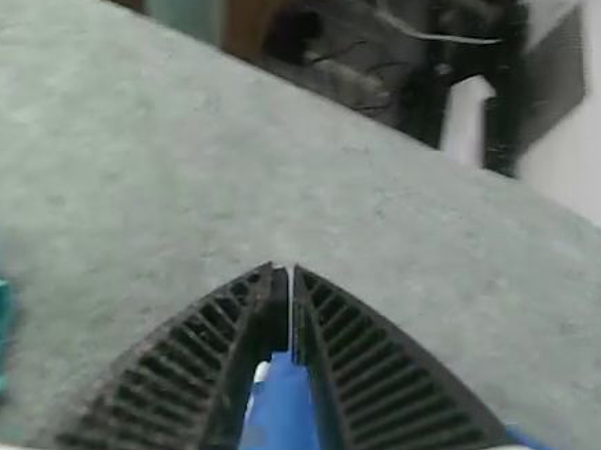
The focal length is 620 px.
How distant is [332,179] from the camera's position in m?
0.43

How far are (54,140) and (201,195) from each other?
93mm

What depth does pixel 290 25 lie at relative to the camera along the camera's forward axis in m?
1.57

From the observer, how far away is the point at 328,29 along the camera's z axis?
1.60 meters

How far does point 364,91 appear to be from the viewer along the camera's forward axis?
5.119ft

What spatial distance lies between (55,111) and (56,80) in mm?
24

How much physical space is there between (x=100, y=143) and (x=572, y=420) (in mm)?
345

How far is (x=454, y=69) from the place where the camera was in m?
1.63

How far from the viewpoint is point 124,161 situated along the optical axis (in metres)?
0.39

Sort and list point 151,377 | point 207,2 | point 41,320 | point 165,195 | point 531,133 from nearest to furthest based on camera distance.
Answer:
point 151,377, point 41,320, point 165,195, point 207,2, point 531,133

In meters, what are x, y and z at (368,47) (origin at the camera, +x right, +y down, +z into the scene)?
(0.180, -0.472, 1.621)

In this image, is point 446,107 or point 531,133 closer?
point 531,133

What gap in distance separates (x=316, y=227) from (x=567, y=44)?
107.9 centimetres

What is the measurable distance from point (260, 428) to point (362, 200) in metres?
0.17

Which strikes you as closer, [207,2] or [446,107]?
[207,2]

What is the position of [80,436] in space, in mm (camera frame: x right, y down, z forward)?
(-29, 28, 86)

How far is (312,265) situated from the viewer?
1.299 ft

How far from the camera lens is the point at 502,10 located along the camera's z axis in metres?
1.59

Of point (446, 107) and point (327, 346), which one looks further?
point (446, 107)

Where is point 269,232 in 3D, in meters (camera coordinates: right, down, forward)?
(-0.020, 0.005, 0.397)

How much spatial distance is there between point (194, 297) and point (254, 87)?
0.521ft

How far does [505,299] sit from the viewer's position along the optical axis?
42.6cm

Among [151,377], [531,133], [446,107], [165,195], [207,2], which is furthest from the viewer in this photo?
[446,107]
